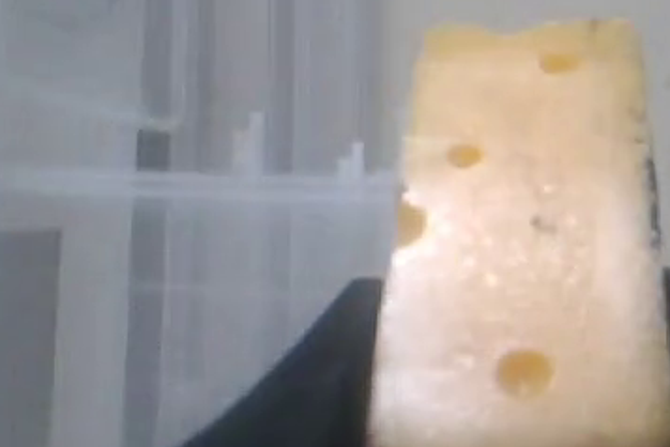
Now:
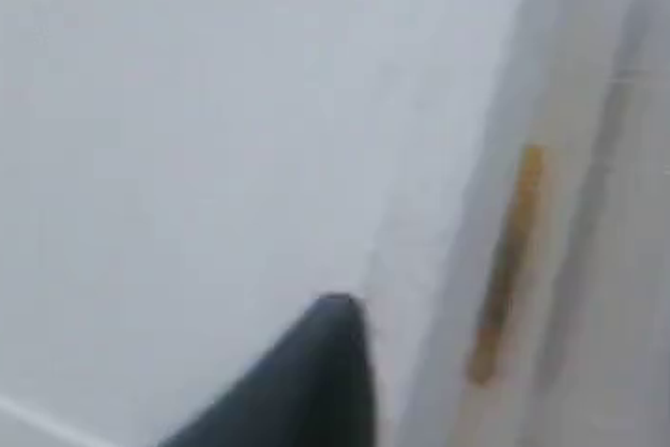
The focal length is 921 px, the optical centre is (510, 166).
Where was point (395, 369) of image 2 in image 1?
out of view
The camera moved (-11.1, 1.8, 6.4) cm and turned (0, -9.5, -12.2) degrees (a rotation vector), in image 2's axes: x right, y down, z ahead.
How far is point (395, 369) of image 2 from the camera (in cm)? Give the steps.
Match in image 1: out of view, so can't triangulate
Depth by eye ≈ 19.3 cm
